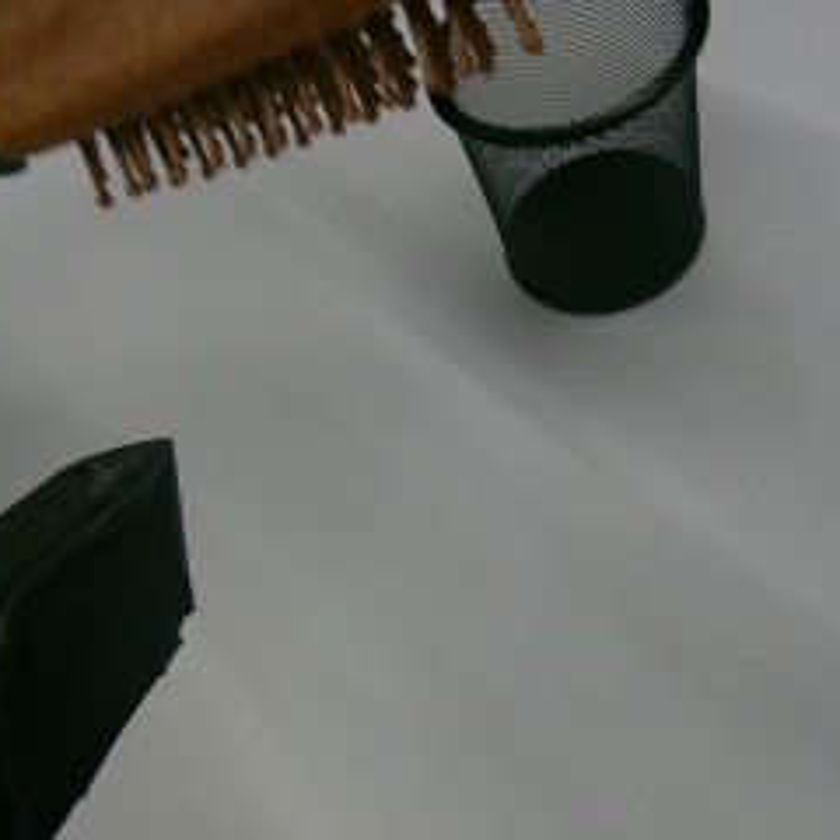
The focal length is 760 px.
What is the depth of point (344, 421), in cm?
31.6
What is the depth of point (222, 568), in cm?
30.2
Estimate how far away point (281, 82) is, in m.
0.12
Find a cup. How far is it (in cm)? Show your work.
Pixel: (593, 253)
Edges: (467, 157), (698, 157)
Apparent span = 698 - 467 = 231 px
Physical span ≈ 7.8 cm
Distance from the camera = focal length × physical span / apparent span = 760 × 7.8 / 231 = 25.7 cm
